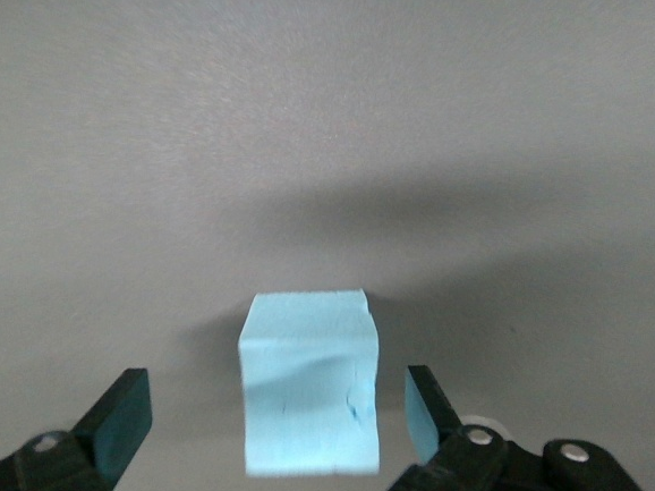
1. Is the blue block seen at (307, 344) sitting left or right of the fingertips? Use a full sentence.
With respect to the fingers, the blue block seen at (307, 344) is located on the right.
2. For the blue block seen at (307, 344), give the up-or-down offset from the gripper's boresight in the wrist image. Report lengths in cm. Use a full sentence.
According to the wrist camera, the blue block seen at (307, 344) sits relative to the claw's center line at 1.5cm up.
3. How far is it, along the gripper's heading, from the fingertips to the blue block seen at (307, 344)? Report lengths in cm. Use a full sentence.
Counting only the direction the gripper points, the blue block seen at (307, 344) is ahead of the jaw tips by 1.4cm.
